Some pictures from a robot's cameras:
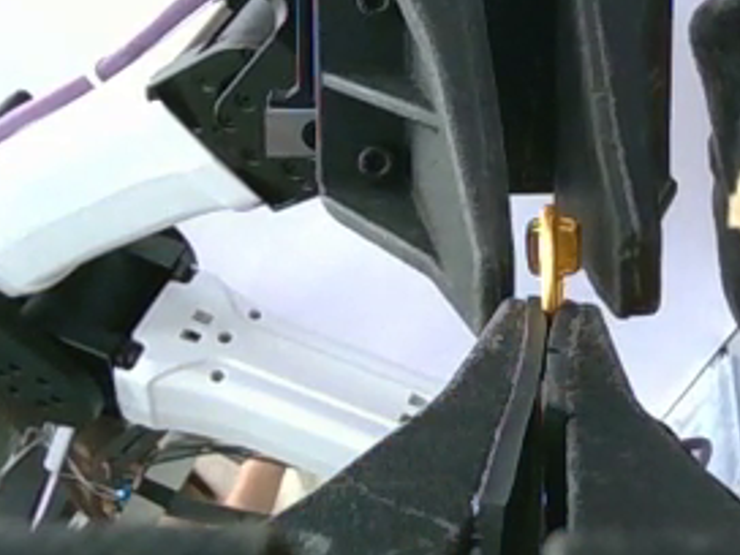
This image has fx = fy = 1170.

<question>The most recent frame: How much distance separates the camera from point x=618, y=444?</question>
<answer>around 0.094 m</answer>
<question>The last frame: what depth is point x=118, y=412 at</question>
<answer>around 0.567 m</answer>
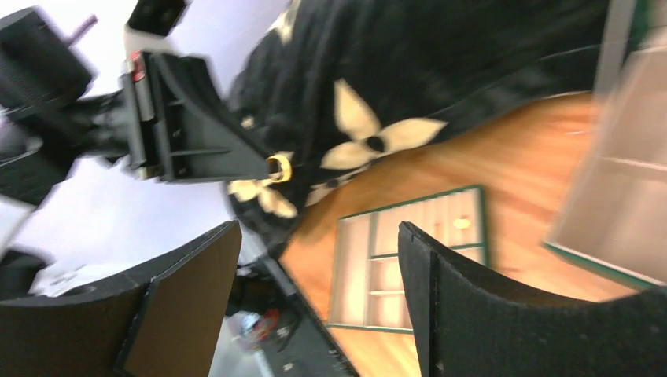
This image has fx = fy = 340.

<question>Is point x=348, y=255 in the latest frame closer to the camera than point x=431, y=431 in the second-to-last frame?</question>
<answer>no</answer>
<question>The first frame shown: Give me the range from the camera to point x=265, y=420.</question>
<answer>around 0.543 m</answer>
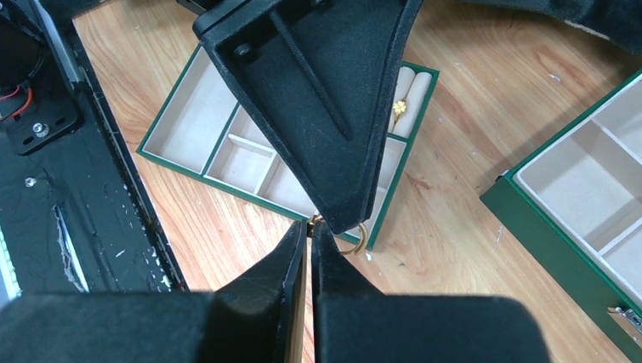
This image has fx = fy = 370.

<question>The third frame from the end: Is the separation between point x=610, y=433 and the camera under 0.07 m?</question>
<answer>no</answer>
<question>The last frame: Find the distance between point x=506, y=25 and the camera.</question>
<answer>around 0.325 m</answer>
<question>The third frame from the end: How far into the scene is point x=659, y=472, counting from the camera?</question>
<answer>around 0.087 m</answer>
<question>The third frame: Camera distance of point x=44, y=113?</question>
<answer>around 0.360 m</answer>
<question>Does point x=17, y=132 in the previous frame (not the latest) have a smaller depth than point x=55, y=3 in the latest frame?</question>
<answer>yes</answer>
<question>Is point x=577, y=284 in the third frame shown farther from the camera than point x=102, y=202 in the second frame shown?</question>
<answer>no</answer>
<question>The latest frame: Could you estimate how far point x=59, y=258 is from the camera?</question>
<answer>around 0.319 m</answer>
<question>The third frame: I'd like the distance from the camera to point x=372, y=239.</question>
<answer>around 0.264 m</answer>
